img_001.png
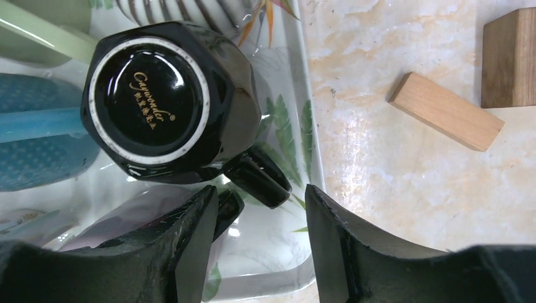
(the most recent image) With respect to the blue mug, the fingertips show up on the right side of the frame.
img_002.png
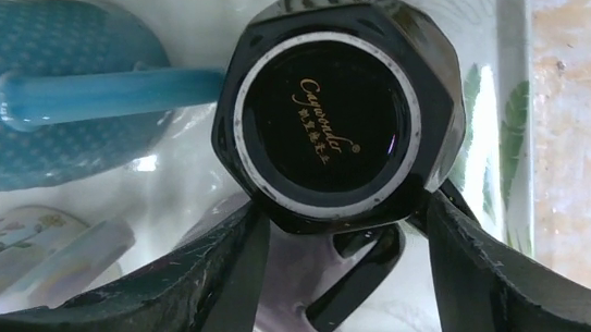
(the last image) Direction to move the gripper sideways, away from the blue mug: right.
